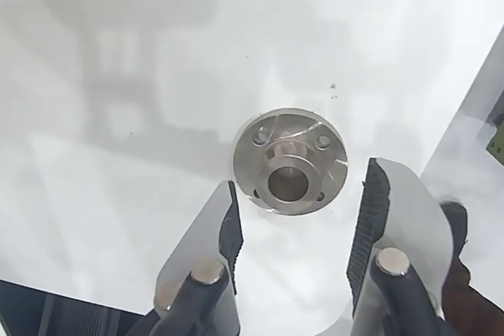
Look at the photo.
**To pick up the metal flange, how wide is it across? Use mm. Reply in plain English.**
Approximately 56 mm.

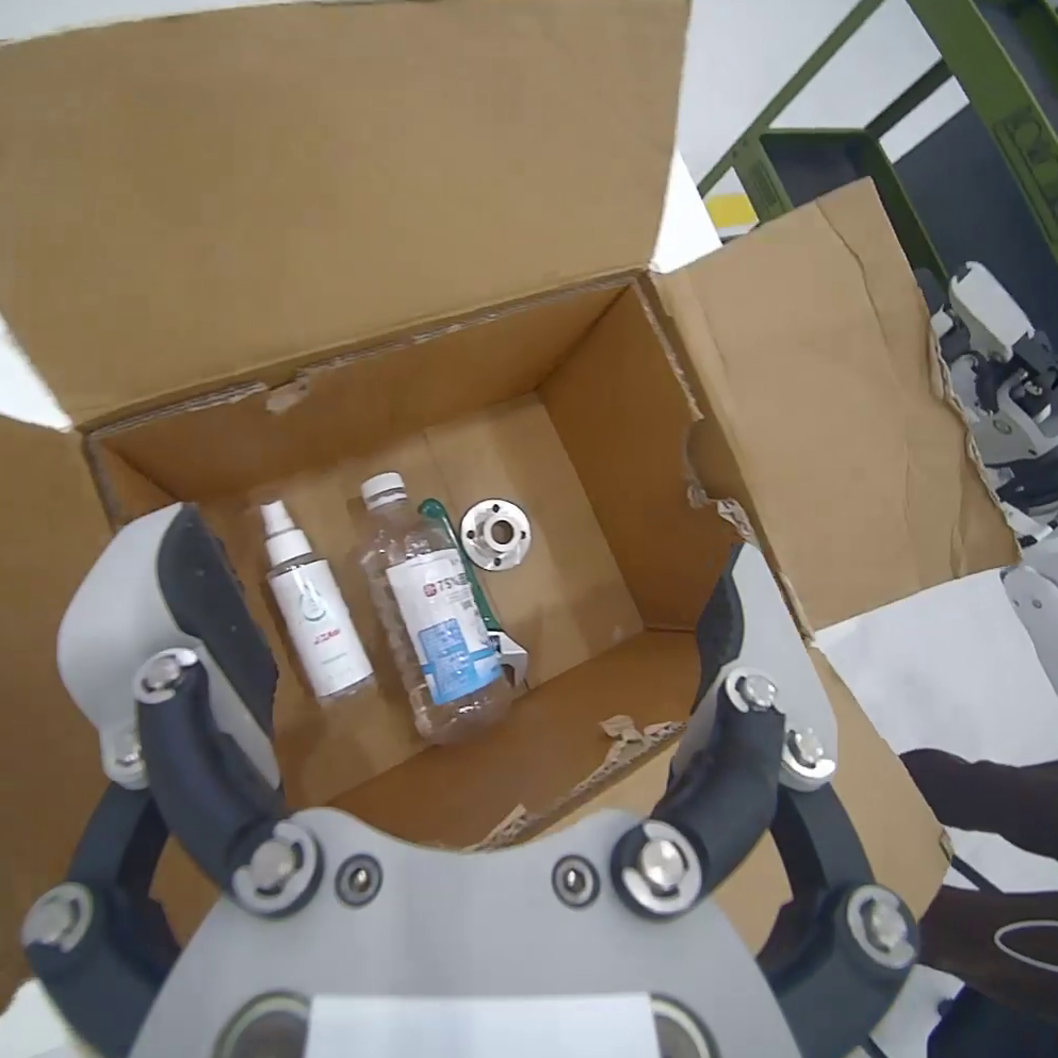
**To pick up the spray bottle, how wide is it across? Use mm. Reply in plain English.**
Approximately 40 mm.

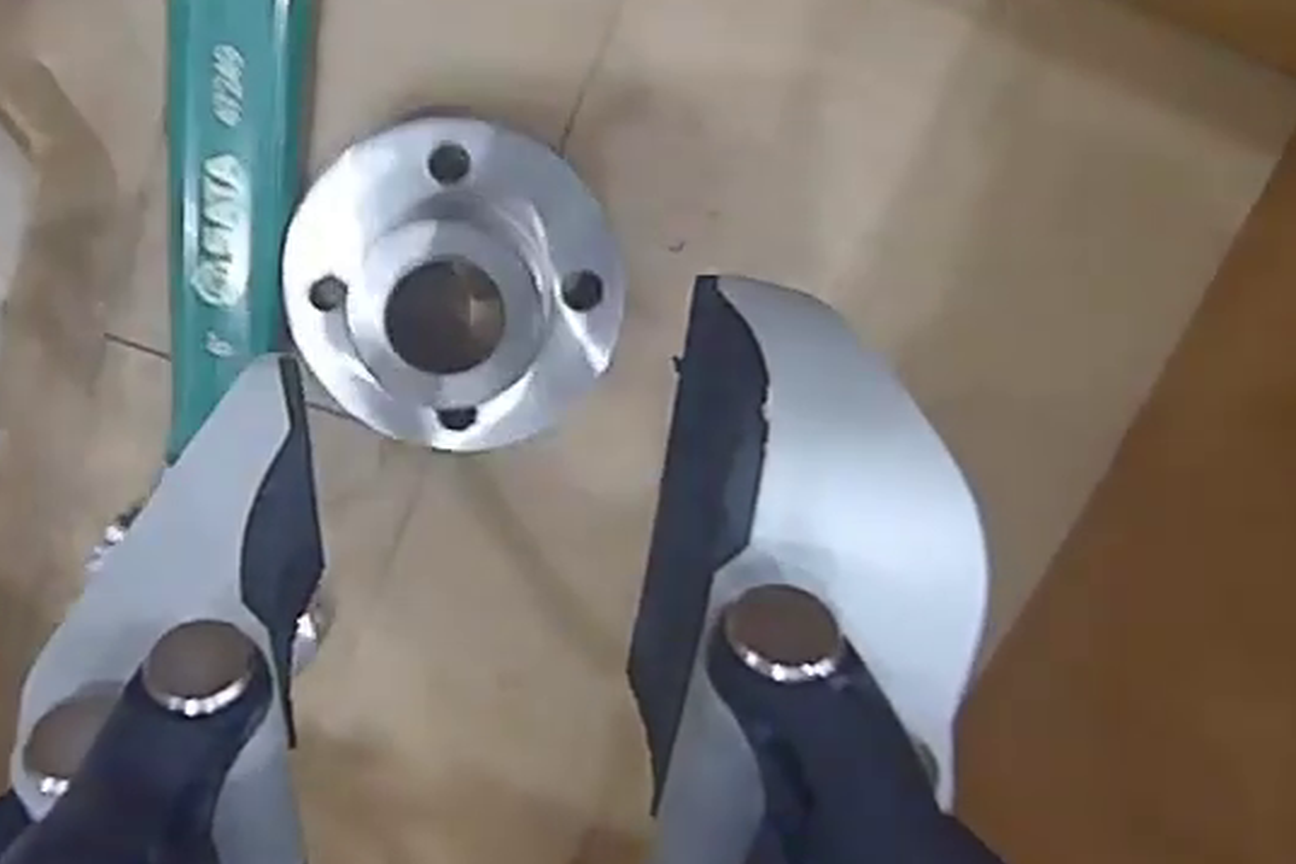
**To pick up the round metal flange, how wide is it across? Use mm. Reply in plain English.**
Approximately 53 mm.

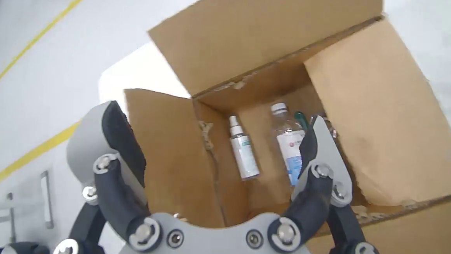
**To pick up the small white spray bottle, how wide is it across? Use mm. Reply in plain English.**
Approximately 41 mm.

